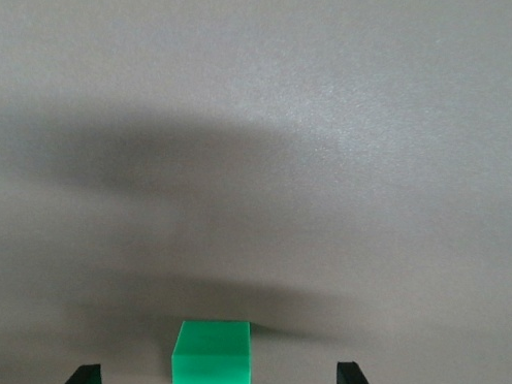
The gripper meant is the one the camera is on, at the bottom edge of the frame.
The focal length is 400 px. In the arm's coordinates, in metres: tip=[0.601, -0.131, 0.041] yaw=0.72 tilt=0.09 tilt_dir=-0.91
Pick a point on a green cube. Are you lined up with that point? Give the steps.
Green cube: pixel (213, 349)
Where the gripper would land: (221, 350)
Error right in the picture ~ -0.004 m
Error up in the picture ~ 0.000 m
Picture right, in the arm's axes = (cos(yaw), sin(yaw)) = (cos(0.72), sin(0.72)) = (0.752, 0.659)
Picture up, in the arm's axes = (-sin(yaw), cos(yaw)) = (-0.659, 0.752)
Move = error right * picture right + error up * picture up = -0.004 * (0.752, 0.659) + 0.000 * (-0.659, 0.752) = (-0.003, -0.003) m
Goal = tip + move = (0.601, -0.131) + (-0.003, -0.003) = (0.598, -0.134) m
Length of the move = sqrt((-0.003)**2 + (-0.003)**2) = 0.004 m
Lined up (within 0.02 m)? 0.004 < 0.02, so yes
